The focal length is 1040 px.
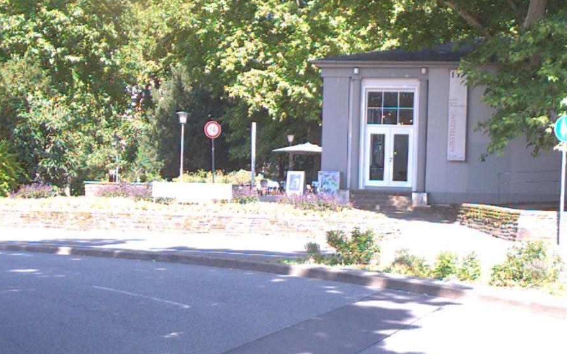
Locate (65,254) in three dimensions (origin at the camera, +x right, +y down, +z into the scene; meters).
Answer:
(-4.55, 1.54, 21.75)

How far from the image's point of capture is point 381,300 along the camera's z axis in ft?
44.7

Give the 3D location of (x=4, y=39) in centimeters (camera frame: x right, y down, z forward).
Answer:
(-905, -425, 3400)

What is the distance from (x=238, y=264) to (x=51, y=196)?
14.7 metres

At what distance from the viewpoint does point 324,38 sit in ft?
192

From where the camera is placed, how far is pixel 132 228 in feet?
91.7

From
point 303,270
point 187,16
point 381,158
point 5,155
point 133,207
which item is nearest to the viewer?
point 303,270

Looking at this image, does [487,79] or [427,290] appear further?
[487,79]

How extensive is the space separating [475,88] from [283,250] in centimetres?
1804

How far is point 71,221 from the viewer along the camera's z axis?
2889 cm

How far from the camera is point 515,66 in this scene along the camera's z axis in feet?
116

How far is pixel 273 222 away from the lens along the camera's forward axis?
26343 millimetres

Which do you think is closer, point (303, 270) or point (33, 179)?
point (303, 270)

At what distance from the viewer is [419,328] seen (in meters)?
11.2

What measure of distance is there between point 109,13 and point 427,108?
40.0 ft

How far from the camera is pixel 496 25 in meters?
36.6

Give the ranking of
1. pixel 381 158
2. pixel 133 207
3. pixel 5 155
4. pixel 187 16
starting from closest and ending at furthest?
pixel 133 207 → pixel 5 155 → pixel 381 158 → pixel 187 16

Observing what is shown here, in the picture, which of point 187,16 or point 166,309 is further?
point 187,16

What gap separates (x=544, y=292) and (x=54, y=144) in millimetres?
25260

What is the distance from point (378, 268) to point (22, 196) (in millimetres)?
18056

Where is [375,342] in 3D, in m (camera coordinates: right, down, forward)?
(0.93, 1.59, 10.42)

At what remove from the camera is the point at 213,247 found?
2201cm

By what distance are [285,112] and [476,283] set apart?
186ft
